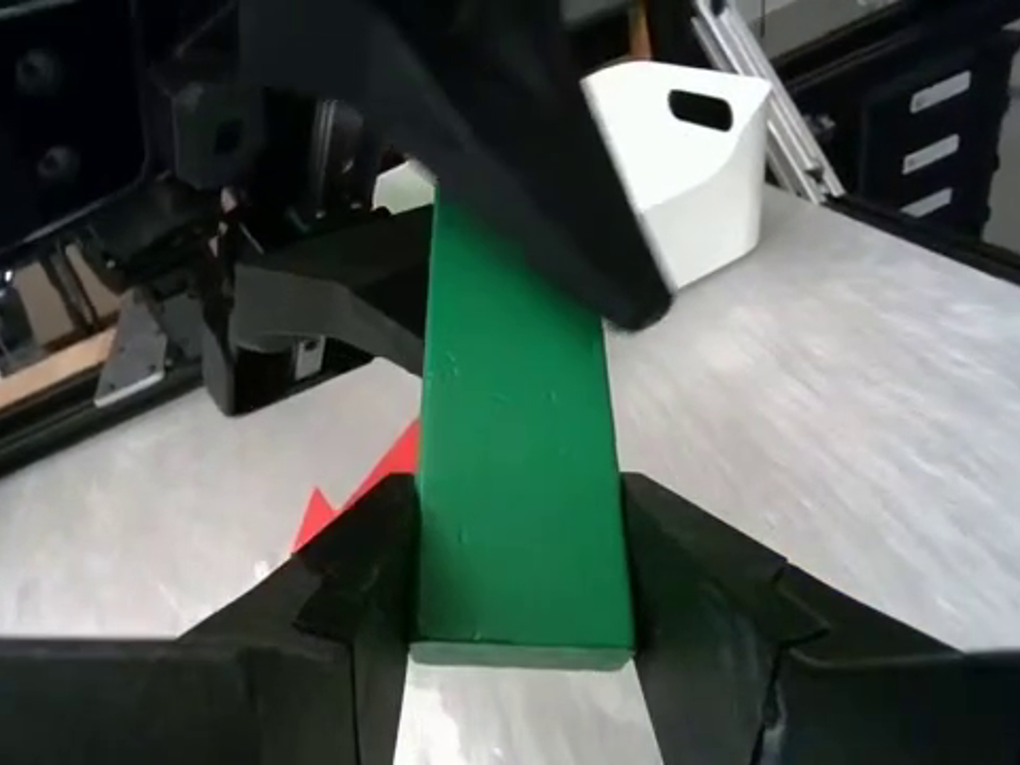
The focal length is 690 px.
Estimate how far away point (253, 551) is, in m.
0.32
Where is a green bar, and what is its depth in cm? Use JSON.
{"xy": [523, 587], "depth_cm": 8.9}
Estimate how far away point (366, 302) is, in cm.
13.8
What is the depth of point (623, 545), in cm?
9.1
